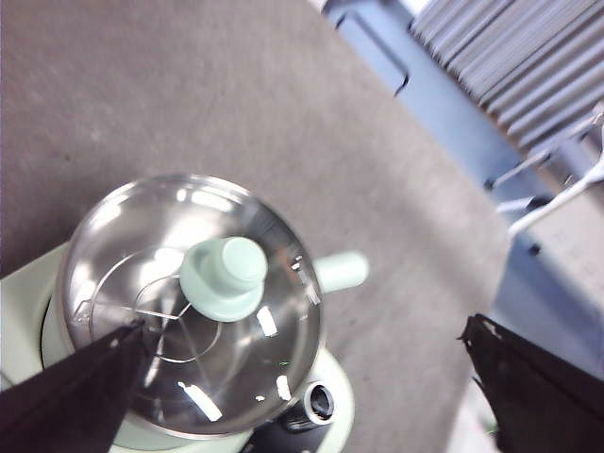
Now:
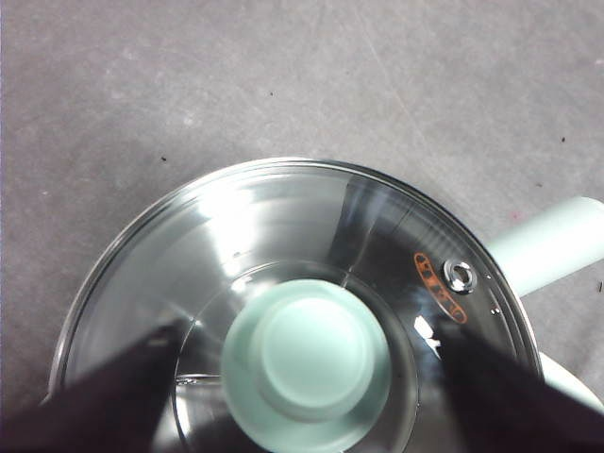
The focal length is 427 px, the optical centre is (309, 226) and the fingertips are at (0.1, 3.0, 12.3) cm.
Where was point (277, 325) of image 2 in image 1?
[230, 245]
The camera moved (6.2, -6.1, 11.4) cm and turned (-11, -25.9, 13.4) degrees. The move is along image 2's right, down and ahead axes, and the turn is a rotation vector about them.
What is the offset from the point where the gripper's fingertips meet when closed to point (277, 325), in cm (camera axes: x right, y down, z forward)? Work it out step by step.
Match in image 1: (230, 245)
Lens distortion: small
With the camera's turn undone = (230, 245) rotated by (11, 25.9, -13.4) degrees = (423, 156)
Parallax in y = 156 − 325 = -169 px
Pixels from centre = 156 − 226 = -70 px
Depth = (focal length × move down − pixels from centre × move ahead) / parallax = (427 × (-6.1) − (-70) × 11.4) / (-169) = (-2604.7 − (-798)) / (-169) = -1806.7 / (-169) = 10.7 cm
Right of the camera = (x − centre x) × depth / focal length = (277 − 309) × 10.7 / 427 = -0.8 cm
Down from the camera = (y − centre y) × depth / focal length = (325 − 226) × 10.7 / 427 = 2.5 cm
Offset = (right, down, depth) − fingertips = (-0.8, 2.5, 10.7) − (0.1, 3.0, 12.3) = (-0.9, -0.5, -1.6) cm
If I closed now, would that point be between the fingertips? maybe
